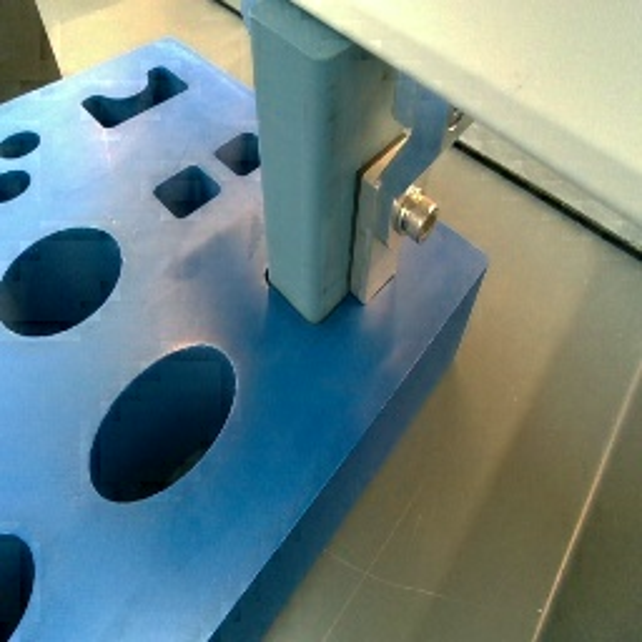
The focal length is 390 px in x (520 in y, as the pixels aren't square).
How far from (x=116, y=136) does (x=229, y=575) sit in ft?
0.544

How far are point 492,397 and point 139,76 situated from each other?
0.732 feet

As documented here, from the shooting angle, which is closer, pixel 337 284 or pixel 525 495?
pixel 337 284

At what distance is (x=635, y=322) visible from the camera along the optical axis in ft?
0.679

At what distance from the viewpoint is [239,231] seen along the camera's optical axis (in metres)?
0.158

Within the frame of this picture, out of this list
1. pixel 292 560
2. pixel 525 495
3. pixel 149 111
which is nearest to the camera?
pixel 292 560

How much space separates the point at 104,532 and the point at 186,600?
26 millimetres

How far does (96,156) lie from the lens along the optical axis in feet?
0.593

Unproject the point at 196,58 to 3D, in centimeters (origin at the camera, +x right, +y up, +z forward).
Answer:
(-6.8, 11.7, 22.9)

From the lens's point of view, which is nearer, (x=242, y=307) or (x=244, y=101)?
(x=242, y=307)

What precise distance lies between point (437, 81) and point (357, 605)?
126mm

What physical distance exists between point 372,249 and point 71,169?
0.142 m

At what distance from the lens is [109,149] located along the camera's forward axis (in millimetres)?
184

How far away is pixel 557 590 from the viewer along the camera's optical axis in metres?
0.141

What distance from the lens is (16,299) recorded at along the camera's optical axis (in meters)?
0.160

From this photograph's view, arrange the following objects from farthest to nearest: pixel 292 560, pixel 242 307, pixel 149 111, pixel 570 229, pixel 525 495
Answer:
pixel 570 229, pixel 149 111, pixel 525 495, pixel 242 307, pixel 292 560

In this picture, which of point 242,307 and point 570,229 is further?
point 570,229

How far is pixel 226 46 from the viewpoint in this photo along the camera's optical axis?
1.174 ft

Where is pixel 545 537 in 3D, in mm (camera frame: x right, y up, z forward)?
(90, -62, 150)

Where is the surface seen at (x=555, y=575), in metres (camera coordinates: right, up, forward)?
(0.090, -0.070, 0.144)

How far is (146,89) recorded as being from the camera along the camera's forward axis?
0.214m

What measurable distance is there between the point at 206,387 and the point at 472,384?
0.397 ft

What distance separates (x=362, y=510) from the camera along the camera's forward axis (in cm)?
15.3
